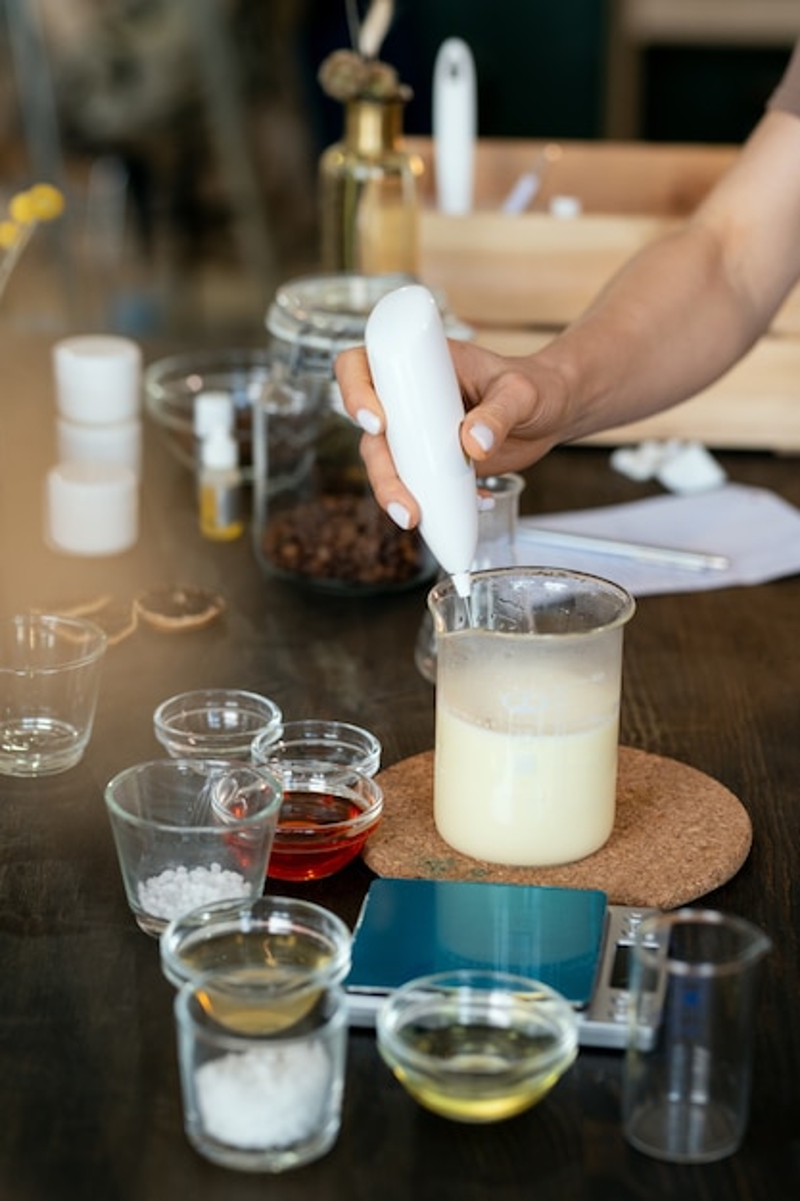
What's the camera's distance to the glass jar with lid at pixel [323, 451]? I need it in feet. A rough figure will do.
The camera is 5 ft from the glass jar with lid at pixel [323, 451].
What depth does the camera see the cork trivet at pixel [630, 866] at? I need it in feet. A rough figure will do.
About 4 ft.
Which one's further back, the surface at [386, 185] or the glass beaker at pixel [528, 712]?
Looks like the surface at [386, 185].
